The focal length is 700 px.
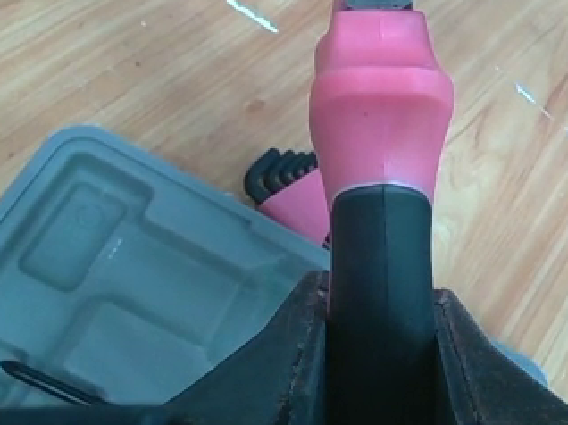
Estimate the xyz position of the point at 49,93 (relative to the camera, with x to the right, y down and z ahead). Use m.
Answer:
(-0.087, -0.045, 0.276)

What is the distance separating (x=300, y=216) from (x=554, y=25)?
20.6cm

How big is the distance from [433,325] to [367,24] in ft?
0.16

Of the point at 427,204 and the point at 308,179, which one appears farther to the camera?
the point at 308,179

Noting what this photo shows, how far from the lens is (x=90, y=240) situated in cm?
24.9

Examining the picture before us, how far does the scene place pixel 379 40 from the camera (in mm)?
101

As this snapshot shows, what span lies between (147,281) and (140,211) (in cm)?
2.5

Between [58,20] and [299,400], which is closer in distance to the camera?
[299,400]

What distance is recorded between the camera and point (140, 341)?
229mm

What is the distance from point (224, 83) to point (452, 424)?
240 millimetres

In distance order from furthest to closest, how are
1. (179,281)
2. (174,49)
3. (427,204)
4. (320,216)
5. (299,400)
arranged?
(174,49) → (320,216) → (179,281) → (427,204) → (299,400)

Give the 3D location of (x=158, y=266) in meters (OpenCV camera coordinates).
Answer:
(-0.042, 0.019, 0.246)

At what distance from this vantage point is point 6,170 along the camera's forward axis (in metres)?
0.26

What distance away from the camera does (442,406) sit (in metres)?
0.09

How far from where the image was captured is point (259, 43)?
0.31 m

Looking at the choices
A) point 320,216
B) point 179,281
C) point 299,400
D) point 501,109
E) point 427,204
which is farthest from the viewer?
point 501,109

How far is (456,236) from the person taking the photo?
301 millimetres

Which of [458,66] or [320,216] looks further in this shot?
[458,66]

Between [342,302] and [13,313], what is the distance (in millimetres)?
157

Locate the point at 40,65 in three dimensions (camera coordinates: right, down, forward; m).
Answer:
(-0.091, -0.056, 0.280)

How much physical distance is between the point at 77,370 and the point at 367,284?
0.469 ft

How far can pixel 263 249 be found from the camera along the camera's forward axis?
0.818 feet

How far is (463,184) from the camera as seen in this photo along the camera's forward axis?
0.31 m
